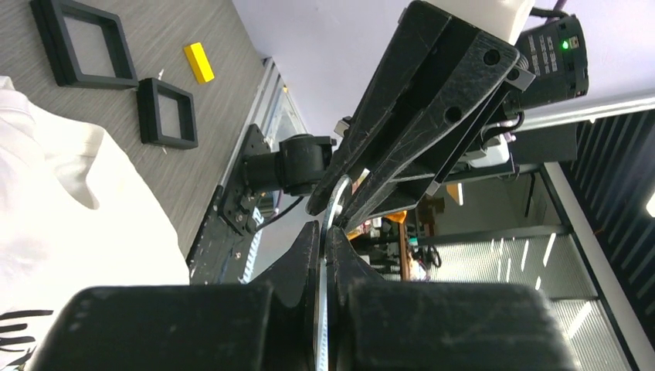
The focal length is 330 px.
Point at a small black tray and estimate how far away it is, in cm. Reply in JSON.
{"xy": [153, 88], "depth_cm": 35.5}
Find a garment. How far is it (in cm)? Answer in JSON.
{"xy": [89, 236], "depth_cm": 27.3}
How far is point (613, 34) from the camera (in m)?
0.631
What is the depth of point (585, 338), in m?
3.587
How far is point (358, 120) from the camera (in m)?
0.166
